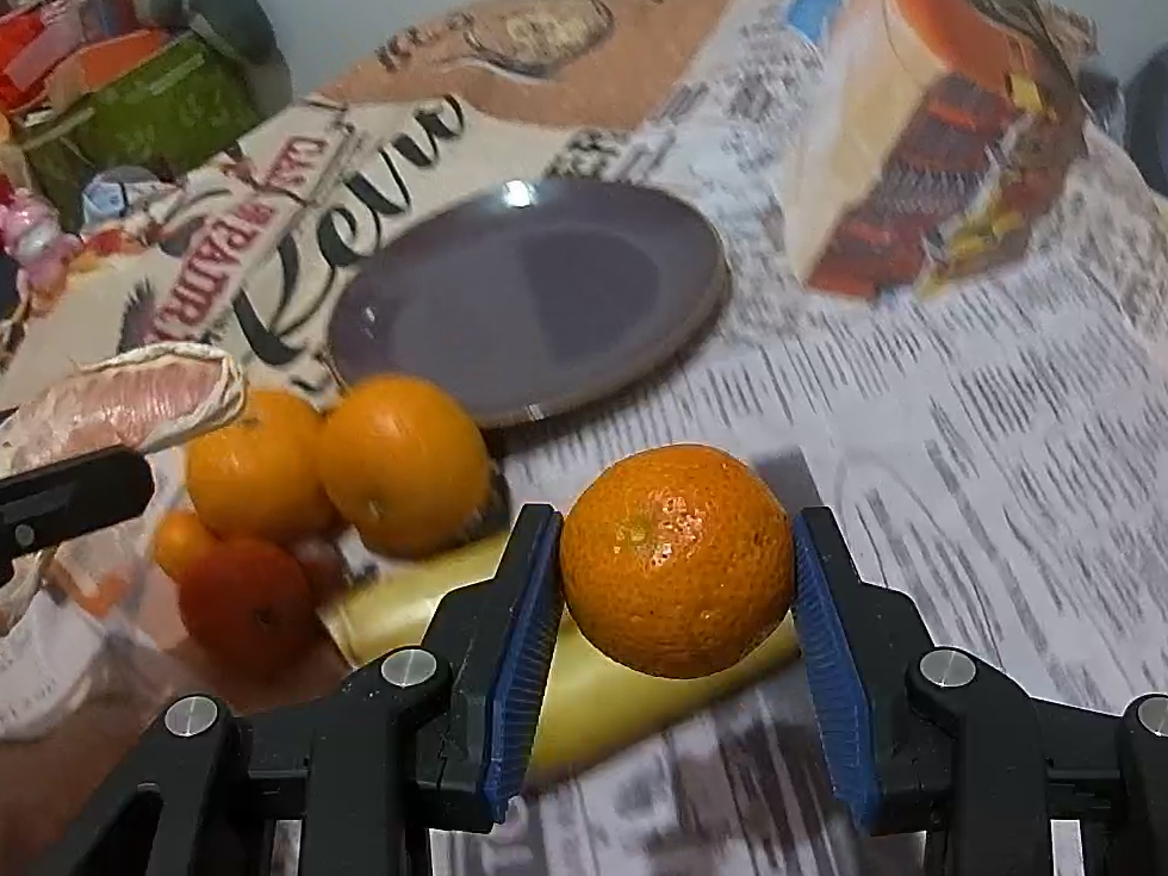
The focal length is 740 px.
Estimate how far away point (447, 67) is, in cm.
56.6
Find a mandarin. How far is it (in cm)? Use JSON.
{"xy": [675, 560], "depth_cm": 9.8}
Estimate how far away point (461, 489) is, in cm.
23.9
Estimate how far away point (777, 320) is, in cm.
32.3
